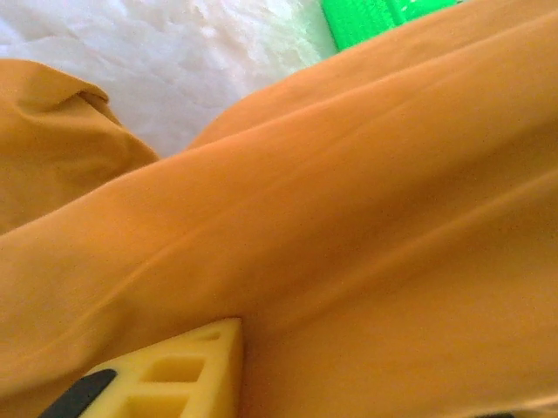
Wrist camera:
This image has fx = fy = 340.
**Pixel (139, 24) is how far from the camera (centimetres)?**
Pixel (139, 24) sits about 26.4 centimetres away.

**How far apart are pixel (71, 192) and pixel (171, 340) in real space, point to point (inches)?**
5.6 inches

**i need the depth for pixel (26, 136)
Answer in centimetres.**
Roughly 16.4 centimetres.

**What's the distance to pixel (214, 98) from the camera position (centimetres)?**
Depth: 28.7 centimetres.

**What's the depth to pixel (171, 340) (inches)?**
The camera is 3.0 inches from pixel (171, 340).

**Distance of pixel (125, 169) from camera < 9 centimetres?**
No

